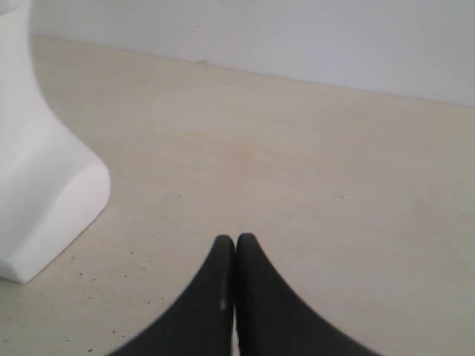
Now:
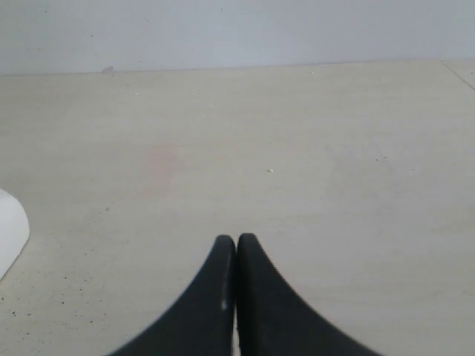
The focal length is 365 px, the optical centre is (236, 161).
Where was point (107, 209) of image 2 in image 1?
[179, 197]
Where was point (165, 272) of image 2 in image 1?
hidden
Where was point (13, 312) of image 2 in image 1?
[80, 273]
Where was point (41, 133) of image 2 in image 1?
[133, 110]
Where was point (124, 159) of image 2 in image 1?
[203, 152]
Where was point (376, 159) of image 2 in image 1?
[466, 215]
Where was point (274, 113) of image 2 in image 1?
[360, 140]
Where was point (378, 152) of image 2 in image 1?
[470, 208]
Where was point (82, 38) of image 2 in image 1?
[186, 28]
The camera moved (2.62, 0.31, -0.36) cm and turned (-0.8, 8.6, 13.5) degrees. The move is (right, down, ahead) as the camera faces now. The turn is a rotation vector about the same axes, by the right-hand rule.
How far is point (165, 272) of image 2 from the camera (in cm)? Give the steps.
Same point in image 1: hidden, so can't triangulate
Depth by eye ≈ 32.0 cm
